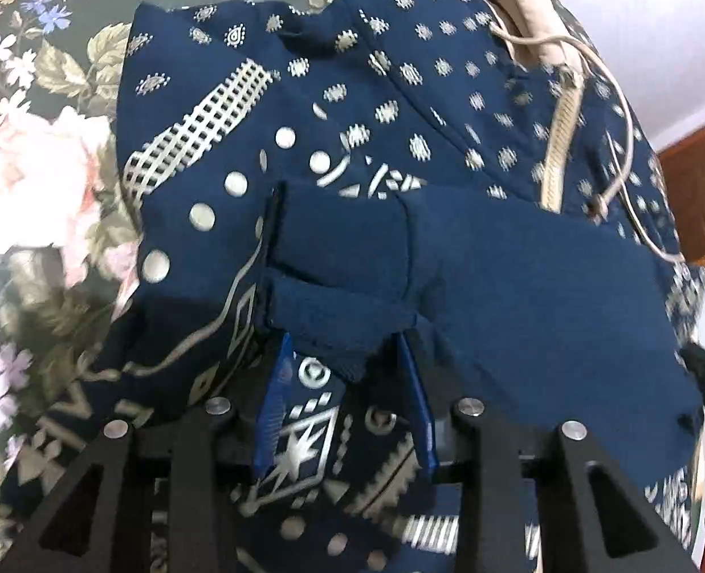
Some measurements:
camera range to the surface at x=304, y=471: 4.4 inches
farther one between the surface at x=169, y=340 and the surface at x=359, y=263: the surface at x=359, y=263
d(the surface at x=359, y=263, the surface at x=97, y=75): 4.9 inches
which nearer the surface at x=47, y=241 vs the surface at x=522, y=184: the surface at x=47, y=241
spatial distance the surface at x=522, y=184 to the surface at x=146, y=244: 7.0 inches
